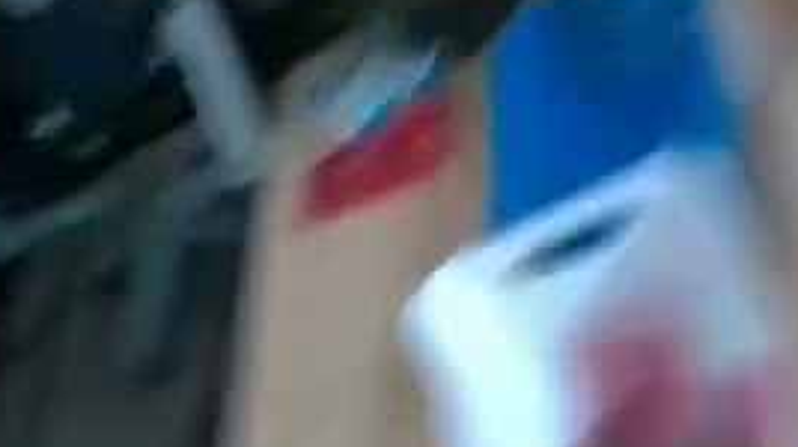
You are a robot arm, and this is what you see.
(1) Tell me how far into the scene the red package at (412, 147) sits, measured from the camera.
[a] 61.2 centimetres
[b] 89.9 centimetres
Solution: a
